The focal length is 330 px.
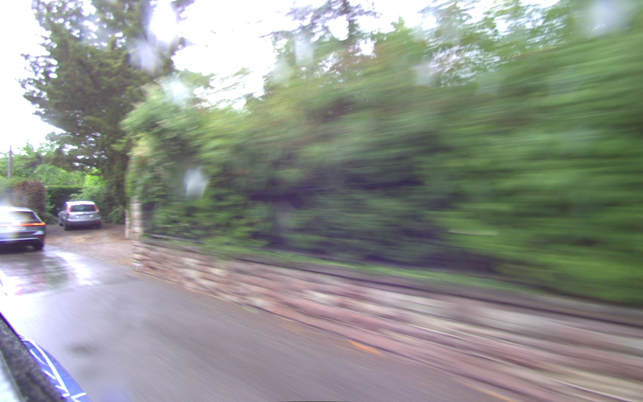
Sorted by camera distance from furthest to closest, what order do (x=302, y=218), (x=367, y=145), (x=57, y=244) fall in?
(x=57, y=244) > (x=302, y=218) > (x=367, y=145)

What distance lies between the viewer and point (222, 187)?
18.0 feet

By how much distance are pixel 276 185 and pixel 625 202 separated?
3.38 m

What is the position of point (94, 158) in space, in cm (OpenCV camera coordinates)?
(-1106, -199, 1665)

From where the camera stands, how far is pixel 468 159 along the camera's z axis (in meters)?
2.65

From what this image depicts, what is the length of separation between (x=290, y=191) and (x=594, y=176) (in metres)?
2.95

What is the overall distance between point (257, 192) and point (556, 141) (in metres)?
3.35

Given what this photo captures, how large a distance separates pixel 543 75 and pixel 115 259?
10873mm

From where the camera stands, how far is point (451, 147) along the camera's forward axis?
9.44 feet

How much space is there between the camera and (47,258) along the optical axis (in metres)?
10.3

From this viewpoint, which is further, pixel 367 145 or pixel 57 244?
pixel 57 244

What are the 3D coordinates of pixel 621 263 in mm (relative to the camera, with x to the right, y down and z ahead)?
(1936, 391, 2118)

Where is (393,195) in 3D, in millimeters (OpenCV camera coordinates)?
(743, -39, 3233)

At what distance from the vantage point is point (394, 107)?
117 inches

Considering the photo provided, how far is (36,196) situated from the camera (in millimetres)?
15795

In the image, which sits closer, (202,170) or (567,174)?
(567,174)

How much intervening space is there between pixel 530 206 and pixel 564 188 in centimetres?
24

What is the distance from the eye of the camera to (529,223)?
2.47m

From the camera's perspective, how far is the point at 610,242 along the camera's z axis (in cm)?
219

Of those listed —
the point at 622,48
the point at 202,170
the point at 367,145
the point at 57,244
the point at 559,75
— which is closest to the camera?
the point at 622,48

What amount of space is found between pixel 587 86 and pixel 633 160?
2.33ft

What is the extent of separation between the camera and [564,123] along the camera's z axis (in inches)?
94.2

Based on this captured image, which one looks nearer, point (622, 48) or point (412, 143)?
point (622, 48)
